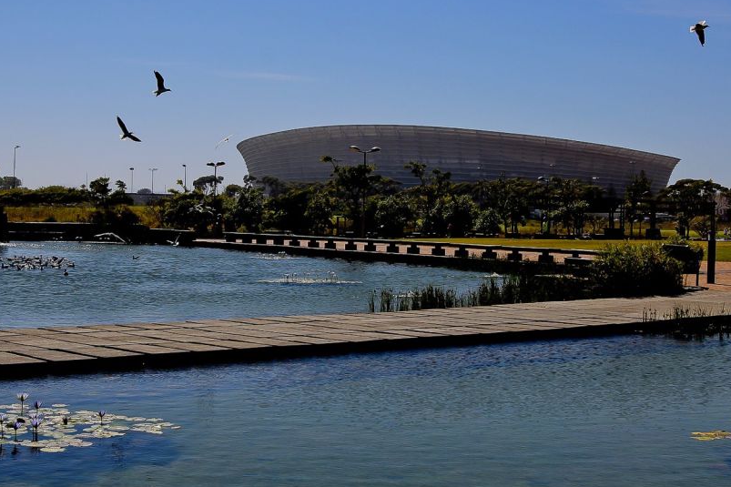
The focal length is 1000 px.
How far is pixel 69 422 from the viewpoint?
26.3ft

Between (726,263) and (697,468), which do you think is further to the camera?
(726,263)

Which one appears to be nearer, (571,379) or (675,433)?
(675,433)

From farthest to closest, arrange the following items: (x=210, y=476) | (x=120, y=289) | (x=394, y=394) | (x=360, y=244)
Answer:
1. (x=360, y=244)
2. (x=120, y=289)
3. (x=394, y=394)
4. (x=210, y=476)

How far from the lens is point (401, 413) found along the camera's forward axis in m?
8.87

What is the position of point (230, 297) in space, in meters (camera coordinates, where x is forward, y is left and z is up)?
(23.67, 3.19, -1.27)

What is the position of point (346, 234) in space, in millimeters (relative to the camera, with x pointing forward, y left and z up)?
(68009, 1298, 615)

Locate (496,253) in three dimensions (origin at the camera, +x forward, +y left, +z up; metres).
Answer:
(38.37, -5.02, -0.39)

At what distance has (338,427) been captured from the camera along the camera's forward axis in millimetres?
8298

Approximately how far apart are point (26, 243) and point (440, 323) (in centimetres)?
4747

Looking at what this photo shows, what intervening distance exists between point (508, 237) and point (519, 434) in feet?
212

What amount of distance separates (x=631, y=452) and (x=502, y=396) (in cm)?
227

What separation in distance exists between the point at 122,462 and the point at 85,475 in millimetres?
351

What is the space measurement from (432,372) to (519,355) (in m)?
1.73

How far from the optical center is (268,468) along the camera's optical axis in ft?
22.8

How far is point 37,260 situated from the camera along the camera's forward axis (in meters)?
36.1

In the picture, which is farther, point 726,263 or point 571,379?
point 726,263

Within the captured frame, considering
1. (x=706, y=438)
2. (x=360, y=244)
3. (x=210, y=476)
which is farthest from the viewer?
(x=360, y=244)

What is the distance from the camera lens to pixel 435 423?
8.50 meters

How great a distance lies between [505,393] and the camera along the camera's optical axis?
989 centimetres

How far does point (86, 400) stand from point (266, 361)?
8.48 feet

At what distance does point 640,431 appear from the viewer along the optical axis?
8.32 meters

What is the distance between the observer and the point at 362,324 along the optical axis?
13.4 metres
